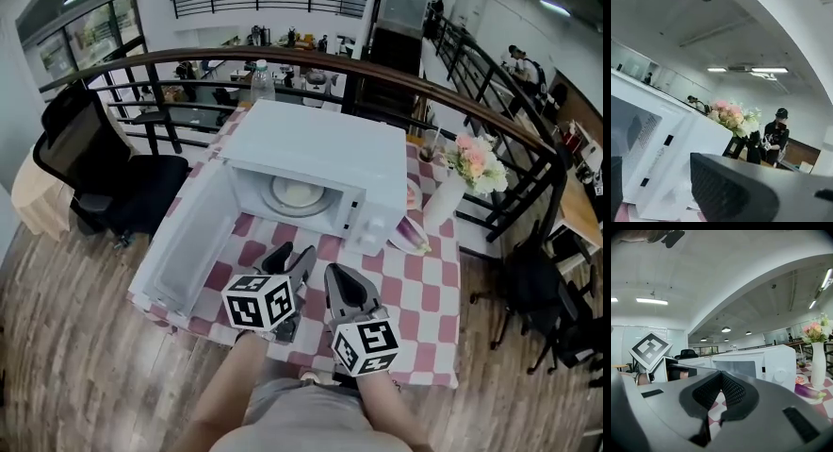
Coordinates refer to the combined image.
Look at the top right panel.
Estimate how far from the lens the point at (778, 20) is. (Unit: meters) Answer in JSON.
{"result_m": 1.508}
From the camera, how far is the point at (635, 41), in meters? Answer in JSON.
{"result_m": 3.916}
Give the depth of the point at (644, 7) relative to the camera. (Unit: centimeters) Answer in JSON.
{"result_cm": 310.2}
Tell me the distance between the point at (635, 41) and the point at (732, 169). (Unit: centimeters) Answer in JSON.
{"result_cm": 521.3}
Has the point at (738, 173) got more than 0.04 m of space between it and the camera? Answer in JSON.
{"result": true}
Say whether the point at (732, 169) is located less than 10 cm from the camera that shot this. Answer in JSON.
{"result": true}
